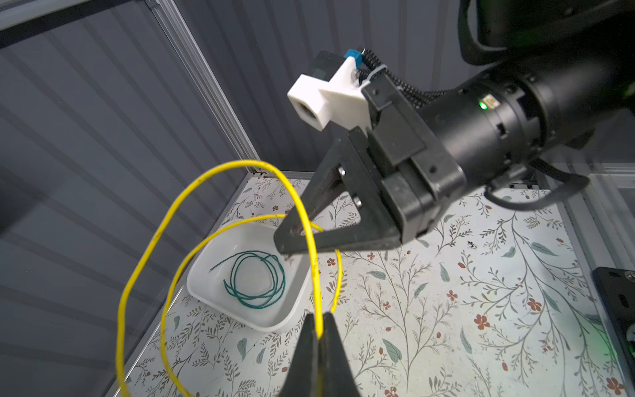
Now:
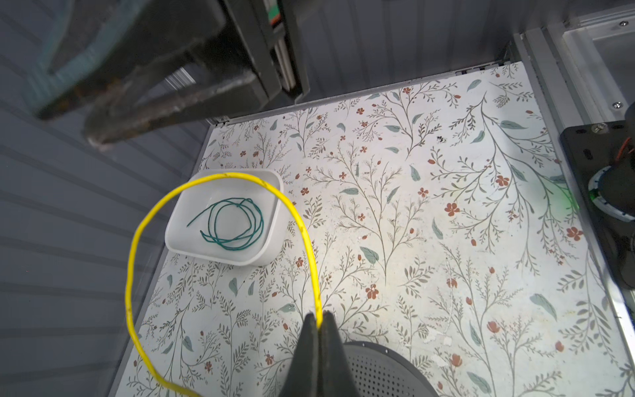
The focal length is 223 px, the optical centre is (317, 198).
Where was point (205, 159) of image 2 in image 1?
[237, 204]
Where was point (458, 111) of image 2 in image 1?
[489, 221]
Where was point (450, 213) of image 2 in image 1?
[480, 326]
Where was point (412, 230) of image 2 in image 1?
[439, 335]
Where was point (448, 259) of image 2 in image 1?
[477, 379]
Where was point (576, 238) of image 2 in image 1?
[617, 392]
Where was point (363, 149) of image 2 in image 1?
hidden
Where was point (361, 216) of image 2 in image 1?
[386, 305]
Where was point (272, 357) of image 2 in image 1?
out of view
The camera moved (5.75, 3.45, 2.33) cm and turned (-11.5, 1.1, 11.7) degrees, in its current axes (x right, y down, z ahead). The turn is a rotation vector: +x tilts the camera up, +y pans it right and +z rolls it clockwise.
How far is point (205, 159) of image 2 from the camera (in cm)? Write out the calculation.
Same point in image 1: (237, 204)
Lens distortion: small
Without the rotation = (237, 204) rotated by (11.5, -1.1, -11.7) degrees = (230, 176)
Shift in x = 230 - 205 = 25 px
Pixels from centre = 230 - 317 = -87 px
Depth = (focal length · move right - pixels from centre · move ahead) / shift = (223 · 5.75 - (-87) · 2.33) / 25 = (1282.25 - (-202.71)) / 25 = 1484.96 / 25 = 59.4 cm
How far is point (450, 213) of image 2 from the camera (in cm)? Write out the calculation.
Same point in image 1: (480, 326)
Lens distortion: small, but non-square pixels can throw off triangulation
Depth by eye ≈ 32.7 cm
